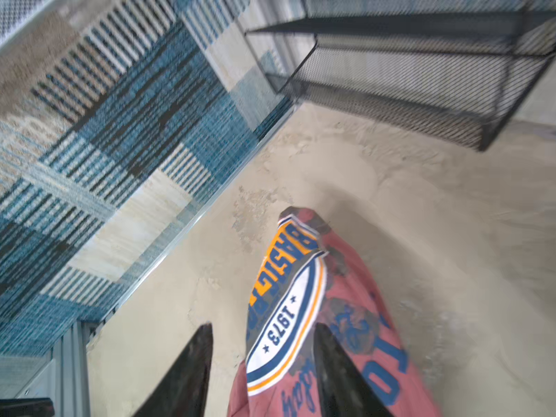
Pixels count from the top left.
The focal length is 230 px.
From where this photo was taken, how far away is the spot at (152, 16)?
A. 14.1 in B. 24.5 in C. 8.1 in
A.
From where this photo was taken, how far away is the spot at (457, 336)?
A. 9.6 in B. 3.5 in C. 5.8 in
A.
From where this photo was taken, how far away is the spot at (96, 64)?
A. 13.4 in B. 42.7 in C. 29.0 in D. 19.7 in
A.
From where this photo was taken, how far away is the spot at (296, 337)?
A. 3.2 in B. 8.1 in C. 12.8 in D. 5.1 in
B.
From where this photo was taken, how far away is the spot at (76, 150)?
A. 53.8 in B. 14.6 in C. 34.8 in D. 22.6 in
B.
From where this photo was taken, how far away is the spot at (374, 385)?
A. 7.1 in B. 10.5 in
A.
